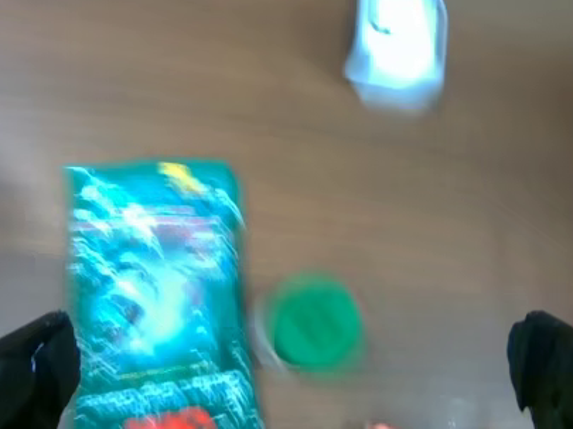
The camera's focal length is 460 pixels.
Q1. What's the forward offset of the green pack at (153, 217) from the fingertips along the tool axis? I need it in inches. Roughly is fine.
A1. 11 inches.

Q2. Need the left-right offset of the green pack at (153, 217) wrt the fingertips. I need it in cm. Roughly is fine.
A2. Left by 13 centimeters.

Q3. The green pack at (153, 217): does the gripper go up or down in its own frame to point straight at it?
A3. Down.

